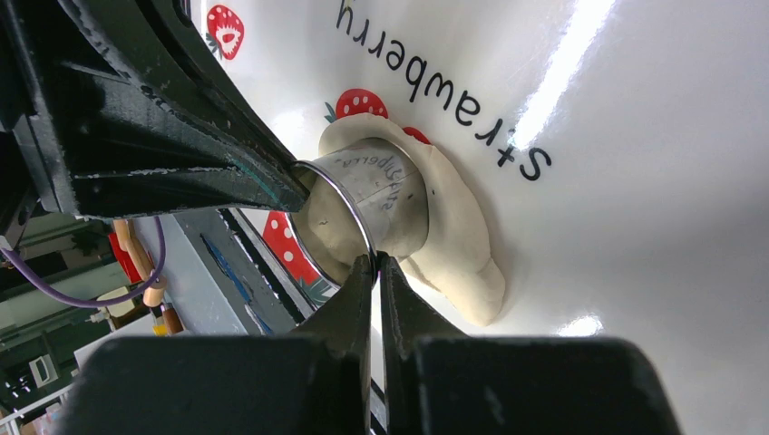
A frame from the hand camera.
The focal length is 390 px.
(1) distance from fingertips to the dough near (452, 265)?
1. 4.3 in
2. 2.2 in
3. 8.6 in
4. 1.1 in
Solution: 4
